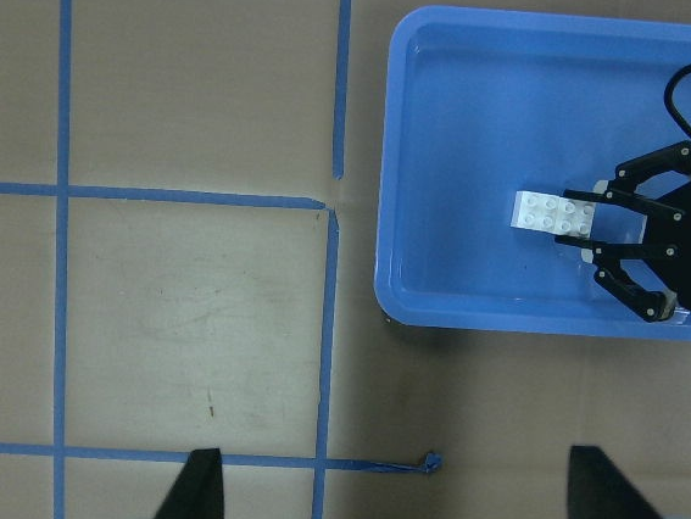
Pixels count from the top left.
What depth does the camera see point column 341, row 486 at? Round it.
=> Looking through the camera, point column 341, row 486 is about 53 cm away.
Report the point-to-point distance between the tray at column 382, row 200 and point column 90, row 466. Round it.
=> The segment joining the tray at column 382, row 200 and point column 90, row 466 has a length of 36 cm.
Where along the depth axis is the tray at column 382, row 200, counting from the camera? Round it.
=> In camera coordinates, the tray at column 382, row 200 has a depth of 47 cm.
In three-dimensional space, how far apart are point column 341, row 486 and point column 496, row 289? Round it.
=> distance from point column 341, row 486 to point column 496, row 289 is roughly 23 cm
